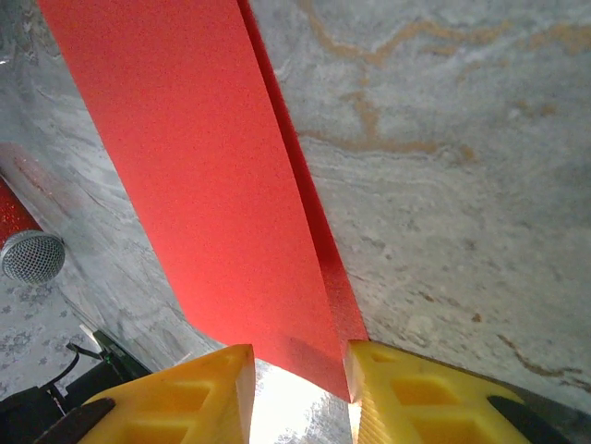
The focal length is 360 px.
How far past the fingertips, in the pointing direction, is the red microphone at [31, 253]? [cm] Ignoring sideways offset, the red microphone at [31, 253] is ahead of the fingertips along the tool axis by 21.3 cm.
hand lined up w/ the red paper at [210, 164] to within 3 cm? Nope
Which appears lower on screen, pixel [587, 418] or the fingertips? In the photo, pixel [587, 418] appears lower than the fingertips.
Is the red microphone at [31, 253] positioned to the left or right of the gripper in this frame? With respect to the fingers, the red microphone at [31, 253] is located on the left.
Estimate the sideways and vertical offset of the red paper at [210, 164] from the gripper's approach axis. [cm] The alignment correction needed for the red paper at [210, 164] in the tool frame is 2.5 cm left and 4.4 cm up.
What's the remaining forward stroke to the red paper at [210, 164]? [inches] Moving straight along its axis, the tool tip reaches the level of the red paper at [210, 164] after 1.1 in.
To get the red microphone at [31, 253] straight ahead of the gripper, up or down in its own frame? For pointing at the red microphone at [31, 253], the required vertical shift in the gripper frame is down.
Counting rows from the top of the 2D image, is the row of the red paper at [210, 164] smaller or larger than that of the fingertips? The row number is smaller for the red paper at [210, 164].
